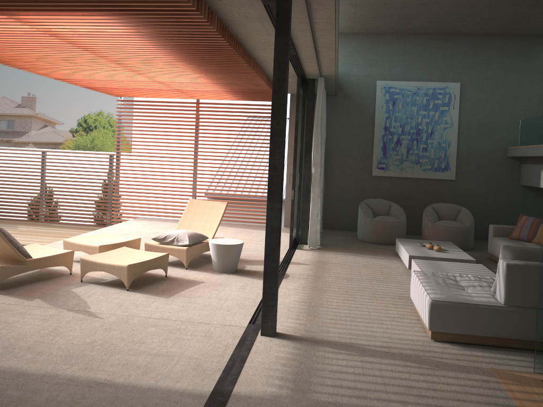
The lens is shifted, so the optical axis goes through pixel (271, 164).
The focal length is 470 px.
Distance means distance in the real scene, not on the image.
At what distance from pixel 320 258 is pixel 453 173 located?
4.28 meters

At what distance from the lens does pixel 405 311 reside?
15.9 feet

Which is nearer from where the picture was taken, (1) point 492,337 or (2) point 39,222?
(1) point 492,337

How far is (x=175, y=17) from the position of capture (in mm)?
4313

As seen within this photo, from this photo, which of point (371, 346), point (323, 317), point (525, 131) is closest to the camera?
point (371, 346)

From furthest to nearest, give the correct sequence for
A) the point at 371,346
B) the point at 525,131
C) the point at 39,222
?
1. the point at 39,222
2. the point at 525,131
3. the point at 371,346

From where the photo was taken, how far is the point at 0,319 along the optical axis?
416 cm

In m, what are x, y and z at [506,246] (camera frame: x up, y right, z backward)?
(-0.72, 2.05, -4.10)

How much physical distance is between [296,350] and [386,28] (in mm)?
7649

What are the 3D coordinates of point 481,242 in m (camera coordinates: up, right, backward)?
(-1.59, 4.27, -9.52)

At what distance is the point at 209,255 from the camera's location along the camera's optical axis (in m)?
7.20

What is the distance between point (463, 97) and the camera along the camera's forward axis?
9885 mm

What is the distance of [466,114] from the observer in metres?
9.88

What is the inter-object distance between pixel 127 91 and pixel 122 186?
8.31 metres

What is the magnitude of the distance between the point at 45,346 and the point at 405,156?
8046 mm

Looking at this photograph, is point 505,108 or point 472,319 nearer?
point 472,319

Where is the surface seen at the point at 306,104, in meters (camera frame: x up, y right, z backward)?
(1.16, 0.69, -9.12)

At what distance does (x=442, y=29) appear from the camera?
960cm

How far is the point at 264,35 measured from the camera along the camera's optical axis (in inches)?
215

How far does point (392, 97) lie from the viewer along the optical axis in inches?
396

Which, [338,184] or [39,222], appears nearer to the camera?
[338,184]

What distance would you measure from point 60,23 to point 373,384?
171 inches

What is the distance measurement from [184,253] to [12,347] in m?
2.76
